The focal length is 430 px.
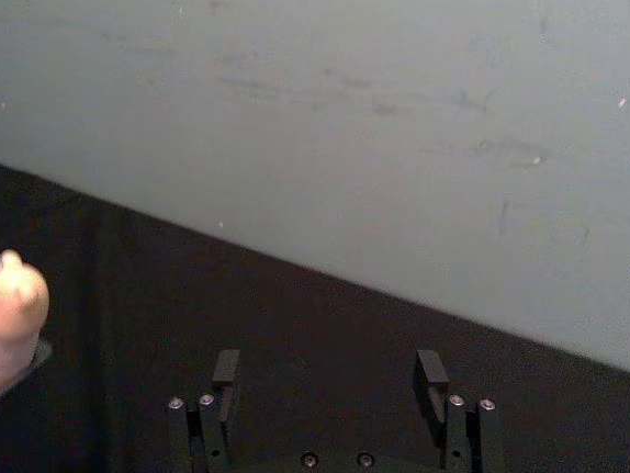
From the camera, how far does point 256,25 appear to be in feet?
1.14

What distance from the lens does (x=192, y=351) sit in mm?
314

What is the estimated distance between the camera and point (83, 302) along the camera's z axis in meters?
0.34

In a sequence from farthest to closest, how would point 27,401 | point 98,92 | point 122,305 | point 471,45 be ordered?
point 98,92 > point 122,305 > point 471,45 > point 27,401

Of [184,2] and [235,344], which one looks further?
[184,2]

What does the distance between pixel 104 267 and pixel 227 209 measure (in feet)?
0.41

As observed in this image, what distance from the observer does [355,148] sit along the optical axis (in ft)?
1.20

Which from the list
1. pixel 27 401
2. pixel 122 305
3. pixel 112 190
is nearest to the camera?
pixel 27 401

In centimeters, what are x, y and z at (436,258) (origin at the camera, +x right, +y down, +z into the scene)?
(10.7, 1.9, 38.3)

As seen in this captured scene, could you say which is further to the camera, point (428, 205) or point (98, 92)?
point (98, 92)

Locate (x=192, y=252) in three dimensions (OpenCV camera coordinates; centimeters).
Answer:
(-11.7, 1.6, 41.1)

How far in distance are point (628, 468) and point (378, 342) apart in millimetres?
180

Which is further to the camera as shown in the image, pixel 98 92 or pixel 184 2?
pixel 98 92

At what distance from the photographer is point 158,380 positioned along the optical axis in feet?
0.95

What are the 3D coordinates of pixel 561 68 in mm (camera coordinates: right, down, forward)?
(167, -114, 290)

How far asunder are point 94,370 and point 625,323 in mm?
404

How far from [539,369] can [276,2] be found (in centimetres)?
35.9

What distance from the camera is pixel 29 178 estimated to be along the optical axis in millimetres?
491

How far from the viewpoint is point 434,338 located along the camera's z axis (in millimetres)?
361

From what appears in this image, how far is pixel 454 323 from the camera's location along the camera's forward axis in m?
0.38

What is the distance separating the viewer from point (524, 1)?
0.921 feet

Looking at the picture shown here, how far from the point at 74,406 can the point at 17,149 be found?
37.7cm

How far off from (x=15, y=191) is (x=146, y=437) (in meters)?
0.35
